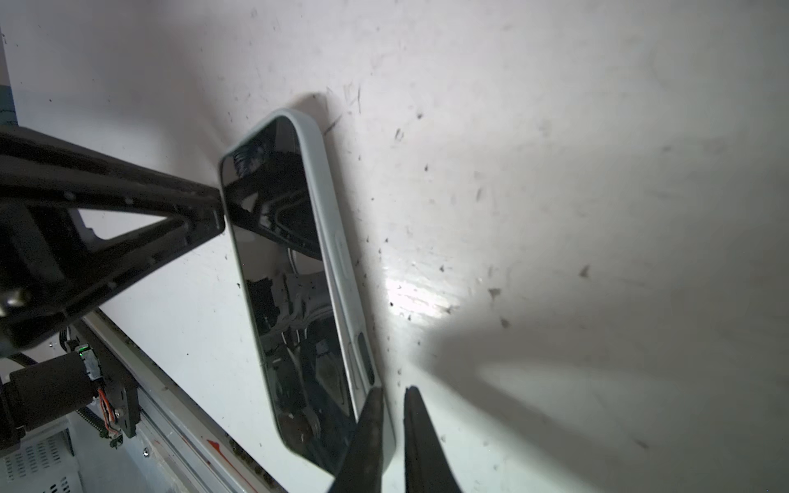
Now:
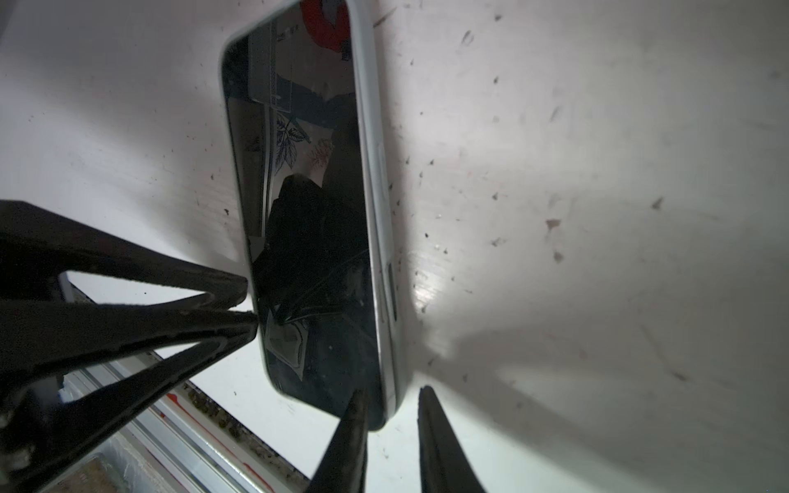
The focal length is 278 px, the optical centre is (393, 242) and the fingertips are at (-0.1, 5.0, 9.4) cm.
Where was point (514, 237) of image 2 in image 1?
[464, 305]
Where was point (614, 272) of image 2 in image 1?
[557, 336]
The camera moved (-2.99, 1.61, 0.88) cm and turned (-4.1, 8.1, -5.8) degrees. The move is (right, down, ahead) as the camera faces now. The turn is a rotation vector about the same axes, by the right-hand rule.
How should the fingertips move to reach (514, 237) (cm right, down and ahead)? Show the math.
Match in image 1: (464, 305)
Lens distortion: small
Corrected for the turn = (464, 305) rotated by (4.1, -8.1, 5.8) degrees = (417, 288)
Parallax in x = 417 − 514 = -97 px
Pixels from centre = 417 − 393 = 24 px
Depth = (focal length × move right − pixels from centre × move ahead) / parallax = (278 × (-2.99) − 24 × 0.88) / (-97) = (-831.22 − 21.12) / (-97) = -852.34 / (-97) = 8.8 cm
Right of the camera = (x − centre x) × depth / focal length = (514 − 393) × 8.8 / 278 = 3.8 cm
Down from the camera = (y − centre y) × depth / focal length = (237 − 242) × 8.8 / 278 = -0.2 cm
From the fingertips = (right, down, depth) − fingertips = (3.8, -0.2, 8.8) − (-0.1, 5.0, 9.4) = (3.9, -5.2, -0.6) cm
Between the fingers? no
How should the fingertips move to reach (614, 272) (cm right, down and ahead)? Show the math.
Match in image 1: (557, 336)
Lens distortion: small
Corrected for the turn = (557, 336) rotated by (4.1, -8.1, 5.8) degrees = (497, 322)
Parallax in x = 497 − 614 = -117 px
Pixels from centre = 497 − 393 = 104 px
Depth = (focal length × move right − pixels from centre × move ahead) / parallax = (278 × (-2.99) − 104 × 0.88) / (-117) = (-831.22 − 91.52) / (-117) = -922.74 / (-117) = 7.9 cm
Right of the camera = (x − centre x) × depth / focal length = (614 − 393) × 7.9 / 278 = 6.3 cm
Down from the camera = (y − centre y) × depth / focal length = (272 − 242) × 7.9 / 278 = 0.9 cm
From the fingertips = (right, down, depth) − fingertips = (6.3, 0.9, 7.9) − (-0.1, 5.0, 9.4) = (6.4, -4.1, -1.5) cm
Between the fingers? no
